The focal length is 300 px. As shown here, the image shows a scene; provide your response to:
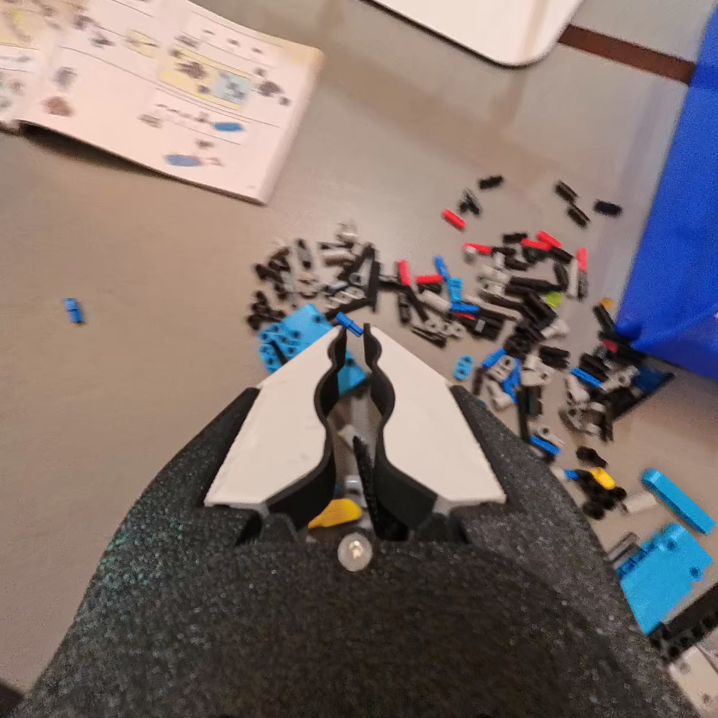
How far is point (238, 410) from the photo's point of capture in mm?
86

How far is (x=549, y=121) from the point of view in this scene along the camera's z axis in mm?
208

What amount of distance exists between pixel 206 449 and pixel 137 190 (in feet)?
0.713

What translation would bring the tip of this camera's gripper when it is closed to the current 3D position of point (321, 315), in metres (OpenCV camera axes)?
(-0.022, -0.011, 0.029)

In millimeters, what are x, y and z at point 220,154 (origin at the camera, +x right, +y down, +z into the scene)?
(-94, -139, 204)

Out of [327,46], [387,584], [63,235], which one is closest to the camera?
[387,584]

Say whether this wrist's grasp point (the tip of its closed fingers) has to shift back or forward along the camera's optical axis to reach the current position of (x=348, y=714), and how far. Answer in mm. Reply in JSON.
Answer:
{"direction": "back", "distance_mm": 116}

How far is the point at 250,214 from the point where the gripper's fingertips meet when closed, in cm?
11.8

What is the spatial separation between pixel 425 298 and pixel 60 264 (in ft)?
0.768

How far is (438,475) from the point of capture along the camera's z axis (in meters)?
0.068

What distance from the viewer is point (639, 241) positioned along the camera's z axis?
0.636ft

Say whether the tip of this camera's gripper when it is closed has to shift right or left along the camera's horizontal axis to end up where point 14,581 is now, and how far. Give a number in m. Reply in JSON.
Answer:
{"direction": "left", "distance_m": 0.188}

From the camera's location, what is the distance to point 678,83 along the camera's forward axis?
0.212 metres

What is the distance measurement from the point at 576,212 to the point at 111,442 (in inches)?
12.52

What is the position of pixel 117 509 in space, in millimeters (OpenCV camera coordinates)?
(-137, 86, 171)

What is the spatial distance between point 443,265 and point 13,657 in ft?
1.050

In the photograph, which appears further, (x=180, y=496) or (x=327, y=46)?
(x=327, y=46)

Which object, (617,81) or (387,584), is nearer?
(387,584)

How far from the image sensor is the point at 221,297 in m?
0.191

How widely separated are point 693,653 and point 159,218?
386 mm

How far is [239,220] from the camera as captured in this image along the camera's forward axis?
0.653 feet

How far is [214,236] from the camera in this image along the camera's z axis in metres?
0.197

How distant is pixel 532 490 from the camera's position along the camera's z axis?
6.5 cm

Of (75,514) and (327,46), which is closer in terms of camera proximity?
(75,514)

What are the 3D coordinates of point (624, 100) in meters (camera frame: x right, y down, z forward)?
(0.185, -0.180, 0.210)

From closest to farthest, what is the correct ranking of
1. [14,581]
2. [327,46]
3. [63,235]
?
[14,581] < [63,235] < [327,46]

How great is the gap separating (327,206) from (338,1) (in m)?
0.168
